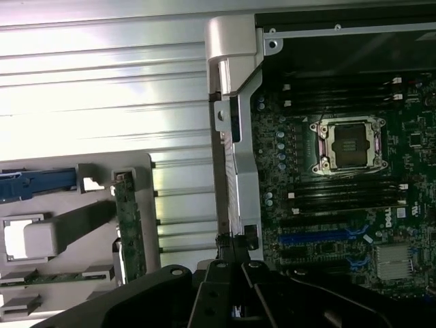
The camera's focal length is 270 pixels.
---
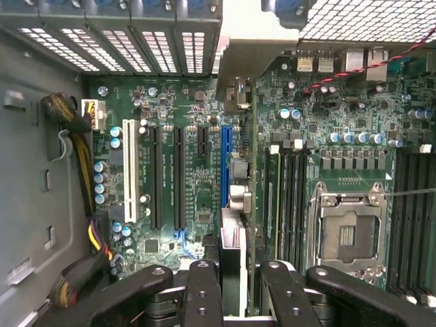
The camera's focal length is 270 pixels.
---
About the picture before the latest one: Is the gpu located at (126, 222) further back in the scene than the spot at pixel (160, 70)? No
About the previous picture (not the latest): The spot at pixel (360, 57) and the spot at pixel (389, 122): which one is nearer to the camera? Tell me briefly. The spot at pixel (360, 57), I think.
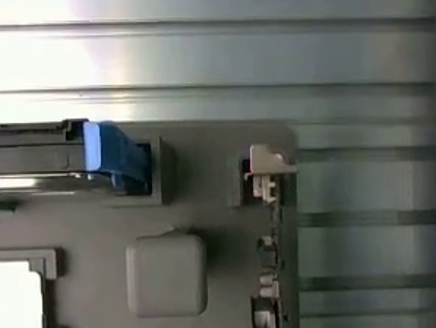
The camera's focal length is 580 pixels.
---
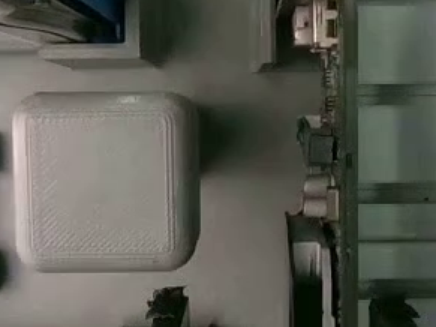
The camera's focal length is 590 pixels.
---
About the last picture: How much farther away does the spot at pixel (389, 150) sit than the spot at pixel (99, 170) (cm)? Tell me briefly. Approximately 14.2 cm.
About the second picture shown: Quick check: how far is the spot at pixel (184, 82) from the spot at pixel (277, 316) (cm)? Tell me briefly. They're about 19.8 cm apart.
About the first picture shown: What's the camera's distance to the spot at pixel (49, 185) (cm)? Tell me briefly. 27.6 cm from the camera.
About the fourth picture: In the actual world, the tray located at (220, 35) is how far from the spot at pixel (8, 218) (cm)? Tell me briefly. ~11.1 cm
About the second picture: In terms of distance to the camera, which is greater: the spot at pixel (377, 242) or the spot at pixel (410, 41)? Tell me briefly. The farther one is the spot at pixel (377, 242).
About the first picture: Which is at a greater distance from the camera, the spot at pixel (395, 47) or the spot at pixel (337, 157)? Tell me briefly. It's the spot at pixel (337, 157).
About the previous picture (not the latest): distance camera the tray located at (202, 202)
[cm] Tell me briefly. It's 35.0 cm away.
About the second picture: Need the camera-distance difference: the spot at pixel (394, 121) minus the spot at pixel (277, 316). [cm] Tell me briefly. Looks like 17.1 cm.
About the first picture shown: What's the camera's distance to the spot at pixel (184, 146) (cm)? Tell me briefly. The spot at pixel (184, 146) sits about 36.8 cm away.
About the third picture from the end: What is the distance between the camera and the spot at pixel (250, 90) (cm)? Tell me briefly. Around 12.7 cm.
